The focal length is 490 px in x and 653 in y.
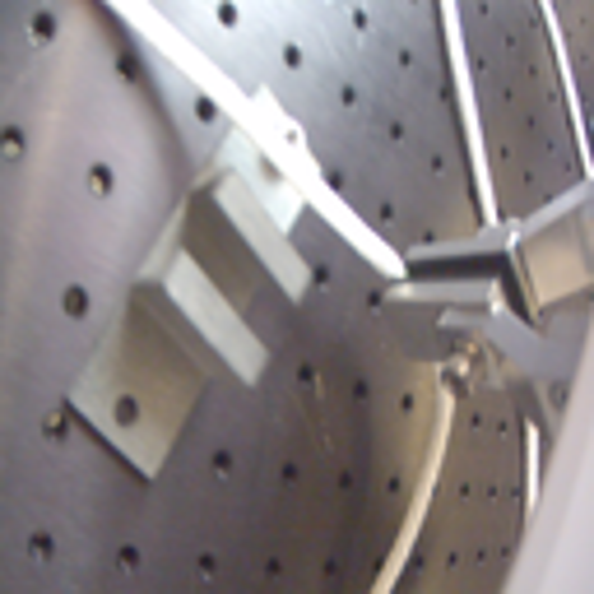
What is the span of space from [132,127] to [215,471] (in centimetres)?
7.6

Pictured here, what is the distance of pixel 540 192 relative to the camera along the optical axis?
0.794ft

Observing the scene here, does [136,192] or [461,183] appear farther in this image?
[461,183]

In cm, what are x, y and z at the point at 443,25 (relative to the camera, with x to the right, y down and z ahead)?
(6.1, -8.8, 19.0)

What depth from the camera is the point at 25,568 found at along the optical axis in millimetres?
103

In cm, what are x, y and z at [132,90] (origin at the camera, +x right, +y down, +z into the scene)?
(-4.4, -4.1, 11.8)

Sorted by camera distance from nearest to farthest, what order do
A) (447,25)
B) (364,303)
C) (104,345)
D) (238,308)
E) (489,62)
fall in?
(104,345) → (238,308) → (364,303) → (447,25) → (489,62)

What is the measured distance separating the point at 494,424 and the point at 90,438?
17.8 centimetres

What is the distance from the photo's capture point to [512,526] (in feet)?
0.761

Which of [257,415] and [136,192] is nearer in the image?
[136,192]

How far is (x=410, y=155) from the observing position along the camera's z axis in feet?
0.589

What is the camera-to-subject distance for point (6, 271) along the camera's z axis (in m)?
0.101

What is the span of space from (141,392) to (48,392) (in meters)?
0.024

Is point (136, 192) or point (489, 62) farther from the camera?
point (489, 62)

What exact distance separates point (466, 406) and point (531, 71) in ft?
0.492

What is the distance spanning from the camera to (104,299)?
11.6 centimetres

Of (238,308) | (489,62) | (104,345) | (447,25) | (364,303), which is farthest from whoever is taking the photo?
(489,62)

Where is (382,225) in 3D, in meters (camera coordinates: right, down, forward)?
(0.029, -0.020, 0.172)

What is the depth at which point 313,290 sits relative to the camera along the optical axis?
15.4cm

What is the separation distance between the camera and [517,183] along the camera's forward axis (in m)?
0.227

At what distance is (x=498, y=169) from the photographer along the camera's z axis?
21.7 cm

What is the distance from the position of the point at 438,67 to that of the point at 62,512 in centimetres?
18.2

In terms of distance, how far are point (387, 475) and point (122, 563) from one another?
98 millimetres
